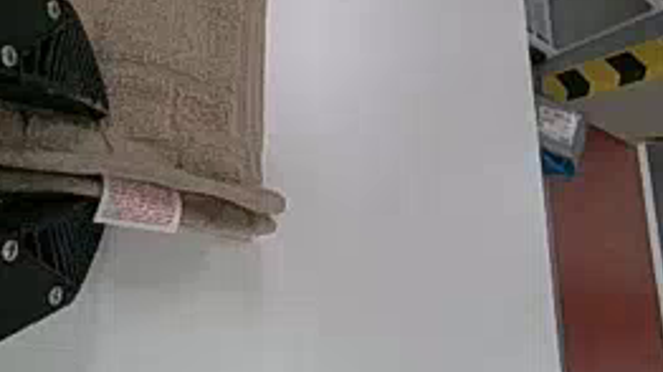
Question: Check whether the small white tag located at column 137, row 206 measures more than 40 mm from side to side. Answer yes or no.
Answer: No

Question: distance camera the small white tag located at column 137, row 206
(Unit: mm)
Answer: Around 204 mm.

